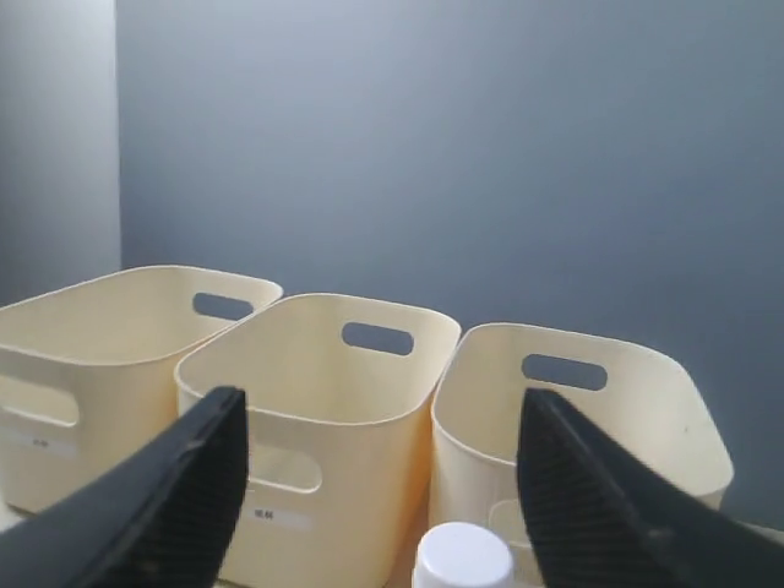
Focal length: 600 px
Given the gripper's current pointing direction, how far ahead of the fingertips is the white cap?
Answer: 8.8 cm
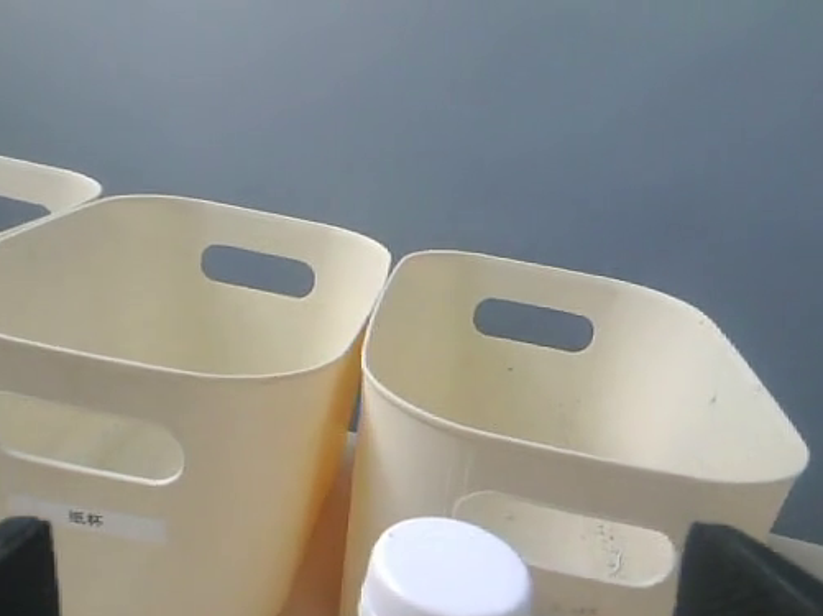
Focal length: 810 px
Given the gripper's current pointing direction, how far ahead of the fingertips is the white cap?
Answer: 4.6 cm
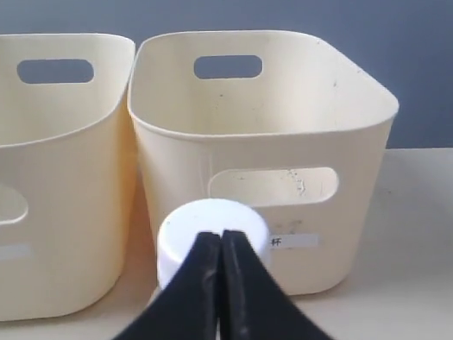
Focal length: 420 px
Given the gripper's current pointing direction, how far ahead of the fingertips is the white cap?
Answer: 3.4 cm
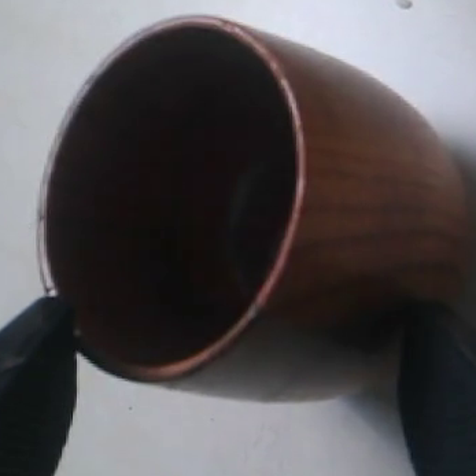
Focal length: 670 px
Given the gripper's current pointing direction, how far ahead of the fingertips is the wooden cup?
Answer: 6.3 cm
